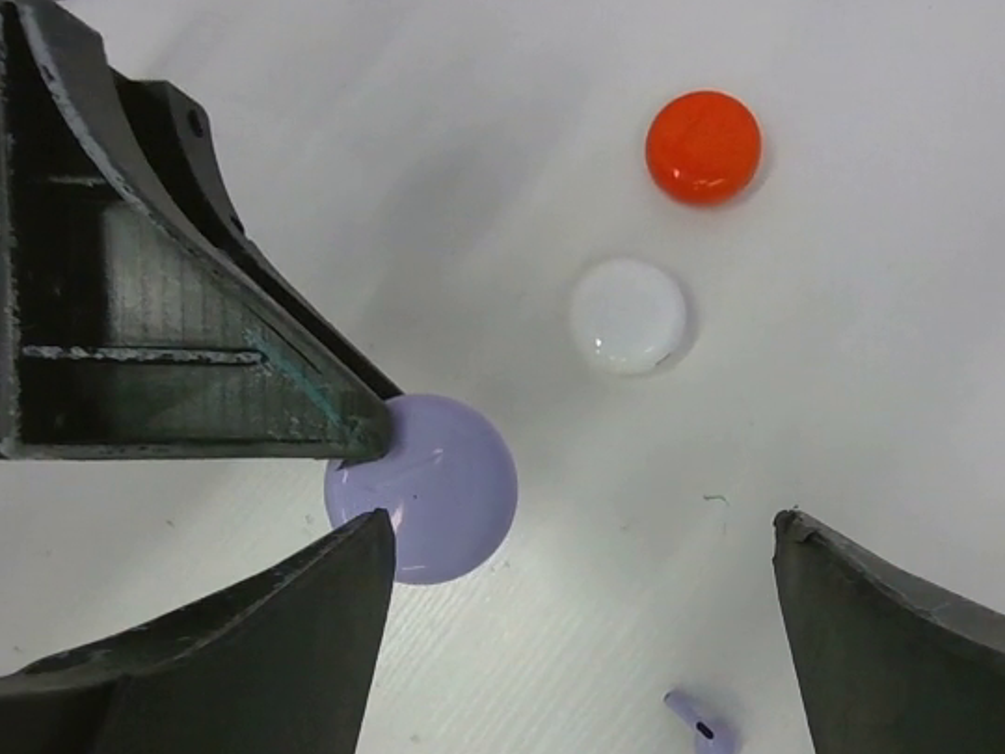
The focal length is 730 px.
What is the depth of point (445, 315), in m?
0.326
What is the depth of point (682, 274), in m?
0.315
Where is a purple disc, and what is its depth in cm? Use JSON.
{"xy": [445, 483], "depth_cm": 18.0}
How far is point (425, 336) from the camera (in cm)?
32.6
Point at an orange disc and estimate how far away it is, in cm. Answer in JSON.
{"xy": [706, 138], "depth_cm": 30.2}
